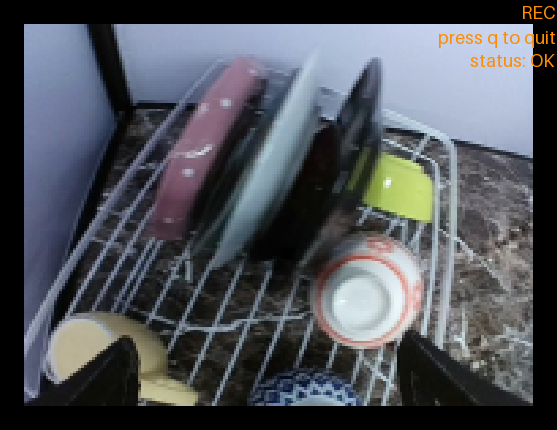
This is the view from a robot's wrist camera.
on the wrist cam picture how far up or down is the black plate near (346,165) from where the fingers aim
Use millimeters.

up 32

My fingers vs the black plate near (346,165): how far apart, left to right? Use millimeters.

right 44

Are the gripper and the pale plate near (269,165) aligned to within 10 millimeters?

No.

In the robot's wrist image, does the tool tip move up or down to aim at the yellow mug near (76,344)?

down

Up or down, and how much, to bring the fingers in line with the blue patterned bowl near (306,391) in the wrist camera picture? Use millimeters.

down 153

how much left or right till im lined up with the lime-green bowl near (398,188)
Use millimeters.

right 125

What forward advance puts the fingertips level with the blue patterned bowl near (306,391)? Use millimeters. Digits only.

70

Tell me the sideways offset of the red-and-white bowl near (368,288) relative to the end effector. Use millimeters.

right 81

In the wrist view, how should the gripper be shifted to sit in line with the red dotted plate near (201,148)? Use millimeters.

left 44, up 29

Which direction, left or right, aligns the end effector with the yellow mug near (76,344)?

left

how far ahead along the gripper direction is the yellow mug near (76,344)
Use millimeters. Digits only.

45

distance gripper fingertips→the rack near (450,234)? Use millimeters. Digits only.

395

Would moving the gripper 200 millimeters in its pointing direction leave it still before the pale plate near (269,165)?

No.

